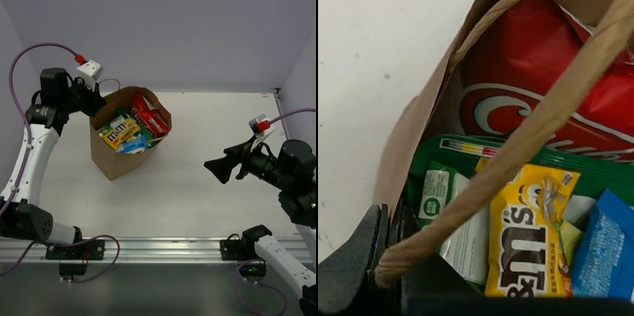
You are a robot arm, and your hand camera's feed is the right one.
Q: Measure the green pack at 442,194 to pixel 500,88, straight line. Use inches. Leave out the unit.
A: 2.7
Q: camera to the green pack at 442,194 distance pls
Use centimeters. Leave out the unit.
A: 23.7
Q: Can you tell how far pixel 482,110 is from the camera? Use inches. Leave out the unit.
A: 9.1
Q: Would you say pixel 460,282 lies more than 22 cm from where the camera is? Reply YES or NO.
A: NO
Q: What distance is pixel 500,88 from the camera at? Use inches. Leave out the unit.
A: 8.5
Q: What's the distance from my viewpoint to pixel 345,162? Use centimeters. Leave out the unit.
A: 45.3
